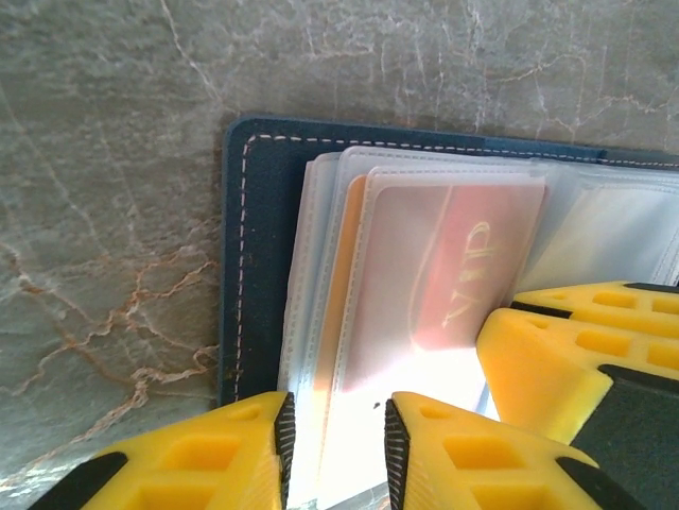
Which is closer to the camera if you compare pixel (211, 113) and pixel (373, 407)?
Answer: pixel (211, 113)
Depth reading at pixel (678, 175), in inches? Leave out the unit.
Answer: 5.3
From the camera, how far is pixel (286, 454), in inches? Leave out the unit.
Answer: 3.3
